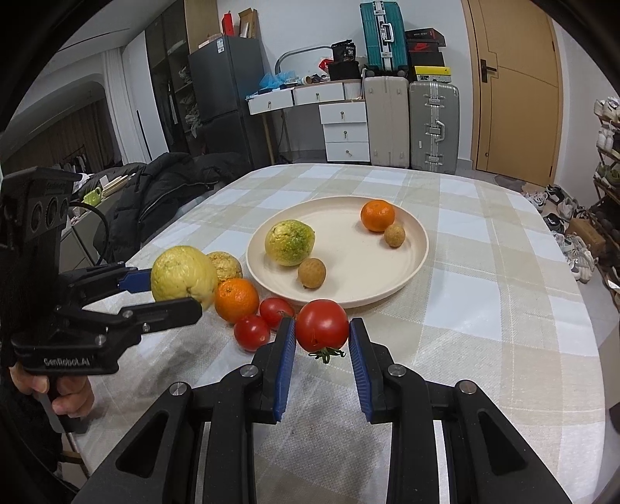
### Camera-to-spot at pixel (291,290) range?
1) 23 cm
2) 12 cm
1

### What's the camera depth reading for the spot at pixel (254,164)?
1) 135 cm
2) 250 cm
2

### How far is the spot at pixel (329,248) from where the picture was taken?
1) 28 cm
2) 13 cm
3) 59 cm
1

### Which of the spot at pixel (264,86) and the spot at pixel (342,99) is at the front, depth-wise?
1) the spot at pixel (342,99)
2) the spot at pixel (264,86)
1

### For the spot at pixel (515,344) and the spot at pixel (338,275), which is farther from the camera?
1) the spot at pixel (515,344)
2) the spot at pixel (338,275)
2

